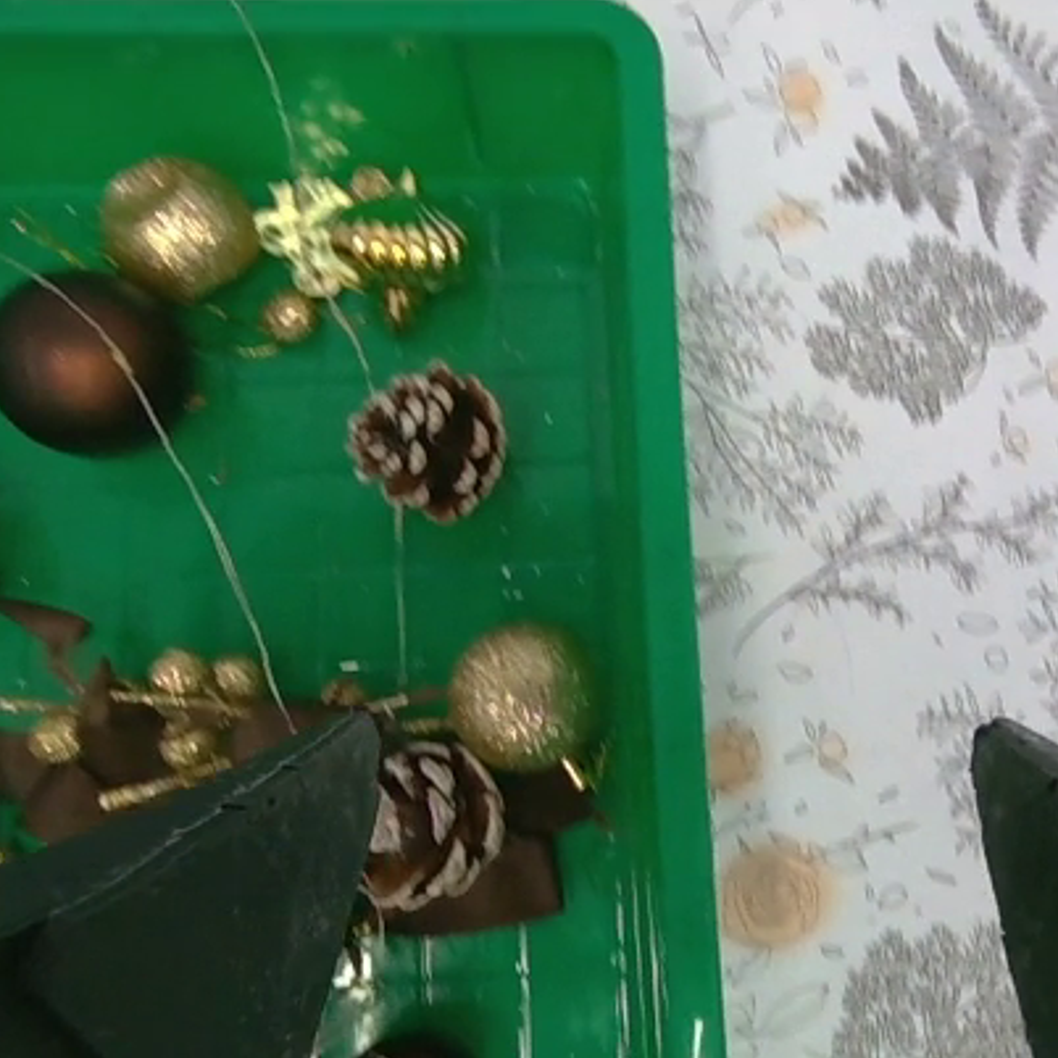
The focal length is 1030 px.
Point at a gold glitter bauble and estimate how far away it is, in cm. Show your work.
Location: (180, 230)
Edges: (117, 266), (236, 187)
Span in the image = √((236 − 117)² + (266 − 187)²) = 143 px
True span ≈ 3.7 cm
Depth = focal length × true span ÷ span in the image = 1030 × 3.7 ÷ 143 = 26.7 cm
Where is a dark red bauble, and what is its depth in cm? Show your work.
Location: (56, 377)
Edges: (88, 272), (88, 453)
Span in the image = 453 − 272 = 181 px
True span ≈ 4.4 cm
Depth = focal length × true span ÷ span in the image = 1030 × 4.4 ÷ 181 = 25.0 cm
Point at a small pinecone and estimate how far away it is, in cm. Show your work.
Location: (430, 440)
Edges: (384, 393), (485, 494)
Span in the image = √((485 − 384)² + (494 − 393)²) = 143 px
True span ≈ 3.5 cm
Depth = focal length × true span ÷ span in the image = 1030 × 3.5 ÷ 143 = 25.2 cm
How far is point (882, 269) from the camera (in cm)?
31.5
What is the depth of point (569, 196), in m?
0.31
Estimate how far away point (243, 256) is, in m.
0.28
